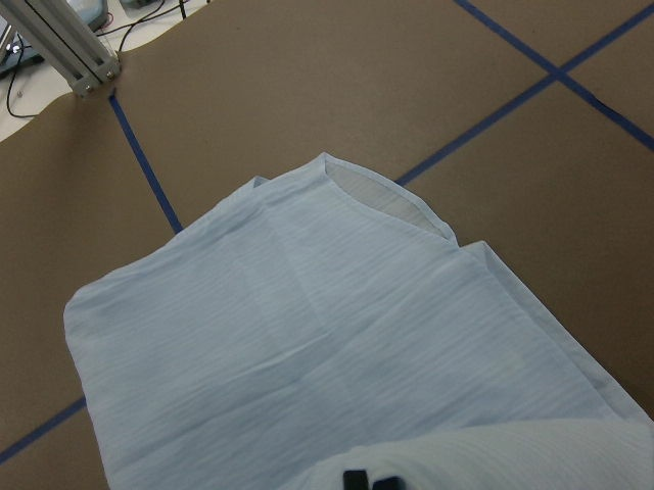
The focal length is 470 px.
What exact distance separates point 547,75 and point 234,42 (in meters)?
0.369

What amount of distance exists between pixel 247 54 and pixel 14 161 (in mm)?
331

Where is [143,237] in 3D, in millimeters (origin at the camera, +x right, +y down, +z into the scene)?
(-196, -7, 501)

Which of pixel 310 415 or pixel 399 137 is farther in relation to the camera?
pixel 399 137

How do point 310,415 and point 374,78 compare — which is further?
point 374,78

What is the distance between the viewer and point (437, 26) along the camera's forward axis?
0.521 meters

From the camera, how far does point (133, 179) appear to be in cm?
54.0

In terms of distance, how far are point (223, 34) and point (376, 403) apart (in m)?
0.493

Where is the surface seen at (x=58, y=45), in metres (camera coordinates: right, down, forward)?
(-0.318, -0.234, 0.556)

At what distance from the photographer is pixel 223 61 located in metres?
0.586

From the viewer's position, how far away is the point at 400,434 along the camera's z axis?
0.357 meters

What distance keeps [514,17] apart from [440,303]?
32.6 cm

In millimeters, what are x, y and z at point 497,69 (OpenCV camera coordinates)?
(170, -176, 477)

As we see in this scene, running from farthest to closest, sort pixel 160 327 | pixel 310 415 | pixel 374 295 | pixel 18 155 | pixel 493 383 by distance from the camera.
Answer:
pixel 18 155 > pixel 160 327 > pixel 374 295 > pixel 310 415 > pixel 493 383

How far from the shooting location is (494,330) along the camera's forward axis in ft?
1.217

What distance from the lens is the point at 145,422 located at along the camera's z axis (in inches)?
16.21

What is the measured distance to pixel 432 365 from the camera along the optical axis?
1.219 feet

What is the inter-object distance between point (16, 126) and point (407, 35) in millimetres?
687

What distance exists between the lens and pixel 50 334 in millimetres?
479

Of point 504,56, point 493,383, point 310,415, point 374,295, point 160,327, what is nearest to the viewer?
point 493,383

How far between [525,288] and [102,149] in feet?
1.635

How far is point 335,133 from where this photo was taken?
0.495 meters

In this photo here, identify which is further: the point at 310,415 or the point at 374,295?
the point at 374,295
